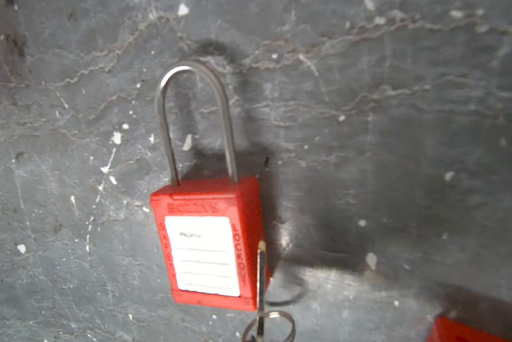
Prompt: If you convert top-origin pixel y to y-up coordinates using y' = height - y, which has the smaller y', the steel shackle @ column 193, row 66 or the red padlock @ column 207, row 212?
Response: the red padlock

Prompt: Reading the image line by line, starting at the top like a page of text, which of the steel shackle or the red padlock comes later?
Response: the red padlock

